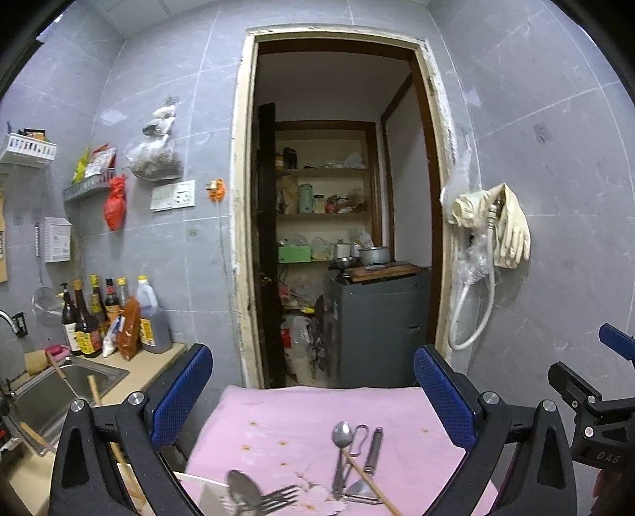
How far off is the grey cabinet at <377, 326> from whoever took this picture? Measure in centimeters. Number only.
115.7
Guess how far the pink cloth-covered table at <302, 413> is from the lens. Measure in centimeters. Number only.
44.3
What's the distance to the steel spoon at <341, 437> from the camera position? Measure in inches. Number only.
14.4
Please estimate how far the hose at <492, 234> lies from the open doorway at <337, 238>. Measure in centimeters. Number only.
156.2
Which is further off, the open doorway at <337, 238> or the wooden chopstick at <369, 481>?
open doorway
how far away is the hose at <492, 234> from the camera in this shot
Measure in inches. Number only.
22.1
